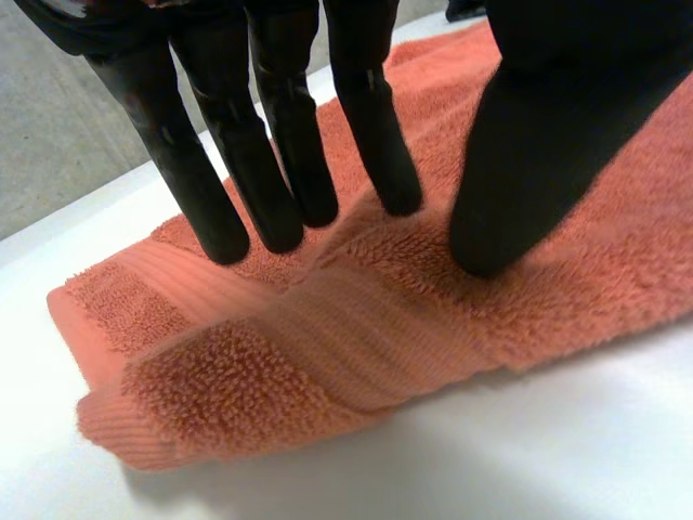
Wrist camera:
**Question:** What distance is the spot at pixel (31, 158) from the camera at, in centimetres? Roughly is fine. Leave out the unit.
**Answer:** 51

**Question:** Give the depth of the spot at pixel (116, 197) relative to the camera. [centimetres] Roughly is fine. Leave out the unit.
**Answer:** 46

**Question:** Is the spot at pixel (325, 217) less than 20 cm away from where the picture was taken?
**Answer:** yes

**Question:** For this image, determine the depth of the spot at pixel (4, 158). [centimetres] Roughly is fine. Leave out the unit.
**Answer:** 49

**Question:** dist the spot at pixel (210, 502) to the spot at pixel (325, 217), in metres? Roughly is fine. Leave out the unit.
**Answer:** 0.09

